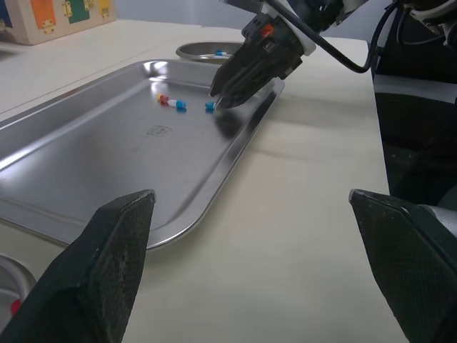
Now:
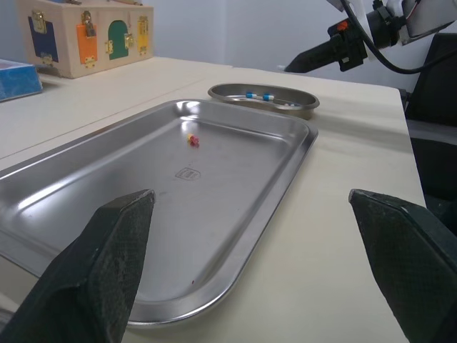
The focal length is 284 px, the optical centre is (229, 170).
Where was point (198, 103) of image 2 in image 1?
[166, 64]
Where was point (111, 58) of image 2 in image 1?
[70, 21]
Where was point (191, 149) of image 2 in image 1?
[162, 108]
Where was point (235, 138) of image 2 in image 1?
[205, 95]
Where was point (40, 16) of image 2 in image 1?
out of view
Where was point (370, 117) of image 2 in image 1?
[337, 69]
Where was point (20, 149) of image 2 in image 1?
out of view
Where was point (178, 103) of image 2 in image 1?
[145, 64]
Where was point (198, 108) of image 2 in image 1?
[166, 69]
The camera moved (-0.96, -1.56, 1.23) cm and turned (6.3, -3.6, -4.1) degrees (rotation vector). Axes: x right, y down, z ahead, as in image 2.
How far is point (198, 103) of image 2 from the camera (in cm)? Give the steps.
Same point in image 1: (166, 64)
Lens distortion: small
Without the rotation = (166, 64) rotated by (-6.3, 3.6, 4.1) degrees = (193, 96)
Disparity in y = 96 − 103 = -7 px, too small to triangulate
Depth by eye ≈ 40.6 cm
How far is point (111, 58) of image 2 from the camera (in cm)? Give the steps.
Same point in image 1: (70, 21)
Lens distortion: small
Without the rotation = (70, 21) rotated by (-6.3, 3.6, 4.1) degrees = (109, 53)
Disparity in y = 53 − 58 = -5 px, too small to triangulate
Depth by eye ≈ 64.7 cm
